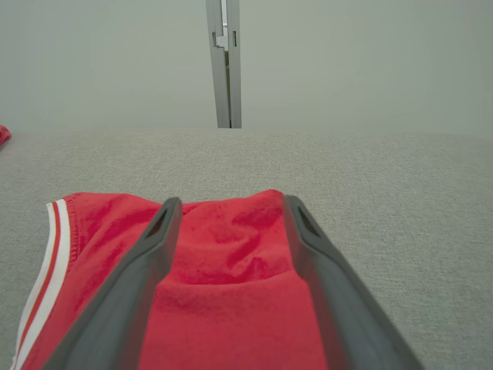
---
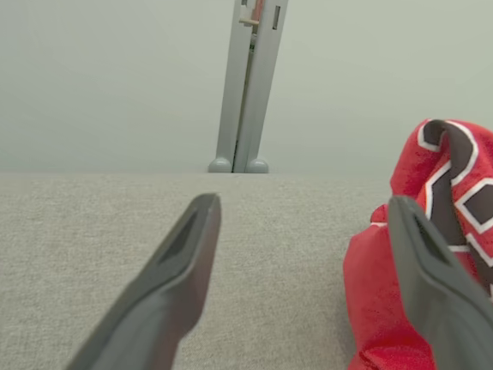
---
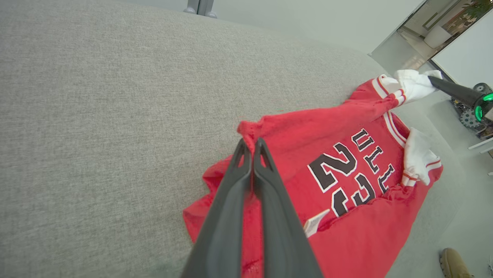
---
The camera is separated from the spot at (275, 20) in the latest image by 28 inches.
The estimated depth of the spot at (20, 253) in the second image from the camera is 11 inches.
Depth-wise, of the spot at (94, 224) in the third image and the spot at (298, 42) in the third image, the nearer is the spot at (94, 224) in the third image.
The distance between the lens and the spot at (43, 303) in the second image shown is 10 inches.
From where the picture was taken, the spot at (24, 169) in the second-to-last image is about 27 inches away.
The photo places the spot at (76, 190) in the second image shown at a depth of 14 inches.
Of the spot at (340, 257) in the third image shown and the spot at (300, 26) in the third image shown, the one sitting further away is the spot at (300, 26) in the third image shown.
